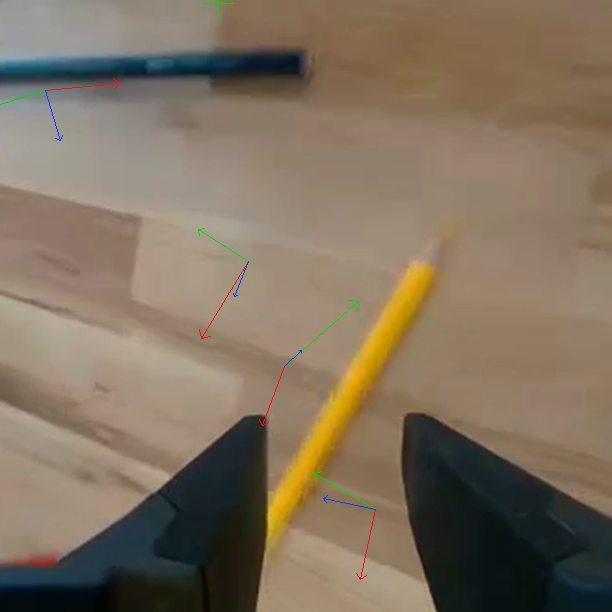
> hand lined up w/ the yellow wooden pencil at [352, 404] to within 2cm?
no
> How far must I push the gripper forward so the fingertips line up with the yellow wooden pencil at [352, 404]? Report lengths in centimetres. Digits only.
7.2
